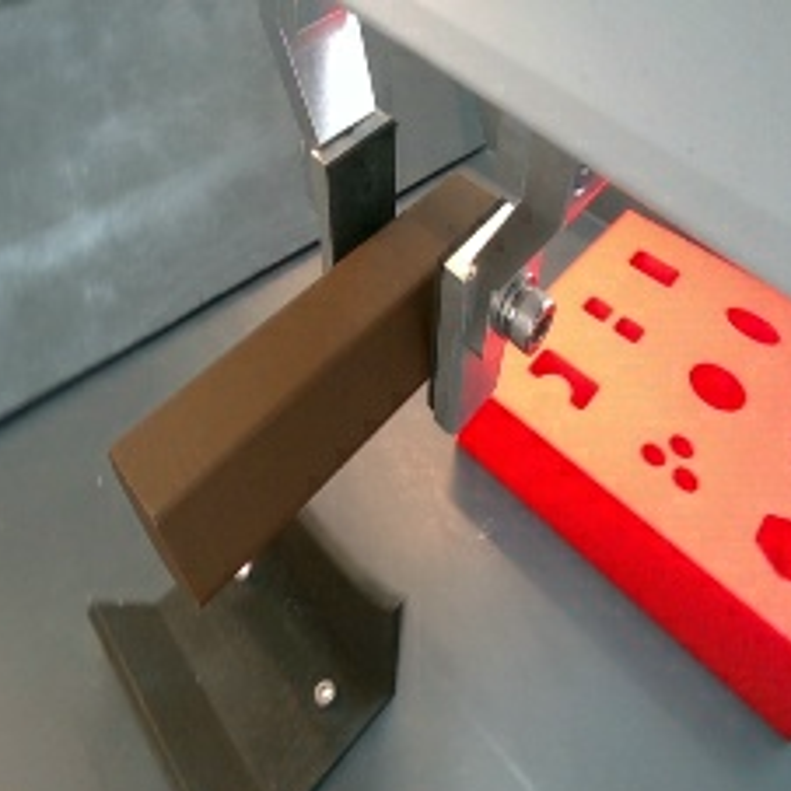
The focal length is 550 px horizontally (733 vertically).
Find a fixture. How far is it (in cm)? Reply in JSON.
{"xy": [257, 698], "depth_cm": 28.3}
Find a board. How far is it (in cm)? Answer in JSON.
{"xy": [684, 439], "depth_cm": 33.1}
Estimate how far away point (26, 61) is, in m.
0.40
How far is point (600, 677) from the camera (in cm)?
30.3
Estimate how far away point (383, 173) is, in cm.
14.3
